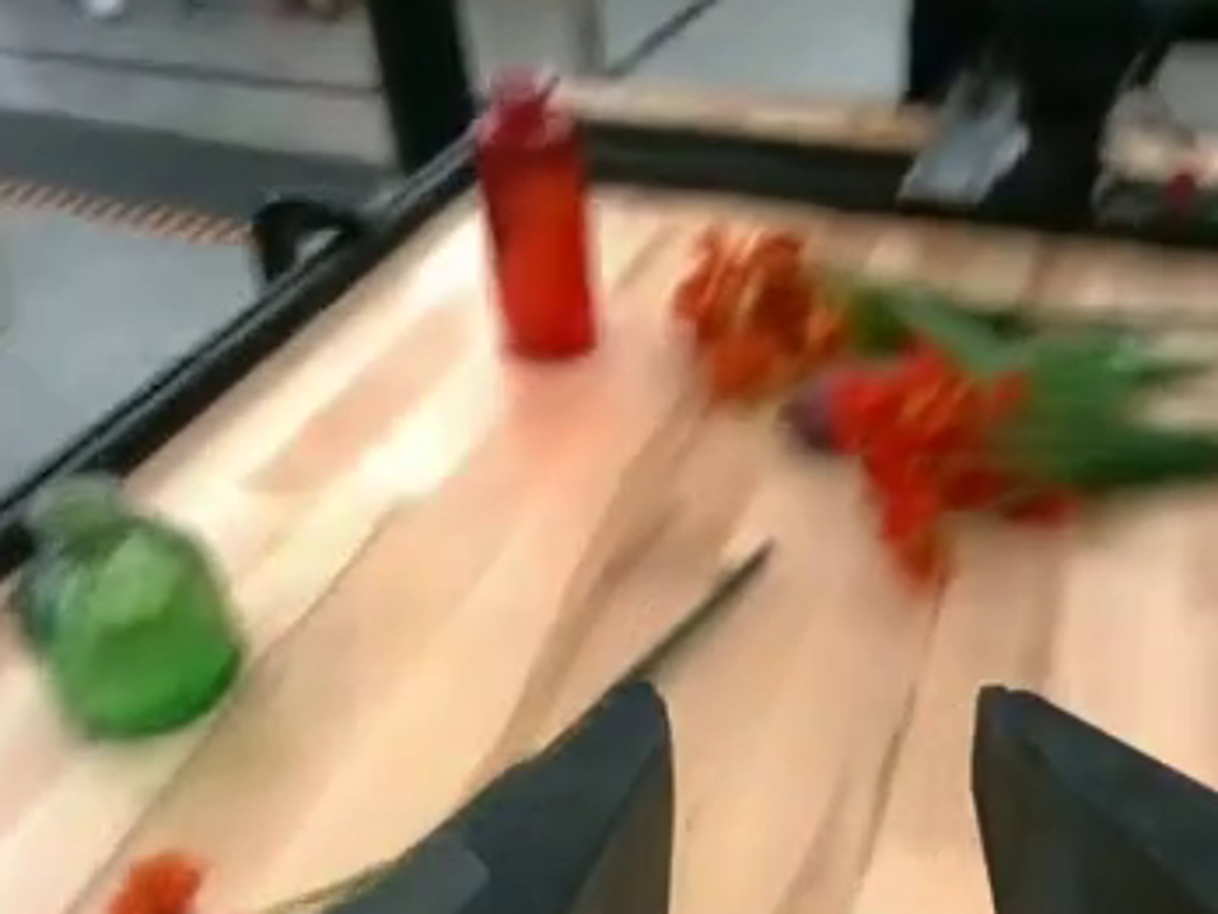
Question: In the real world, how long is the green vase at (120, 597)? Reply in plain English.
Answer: 0.089 meters or so.

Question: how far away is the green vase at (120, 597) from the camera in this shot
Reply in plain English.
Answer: It's 0.367 meters away.

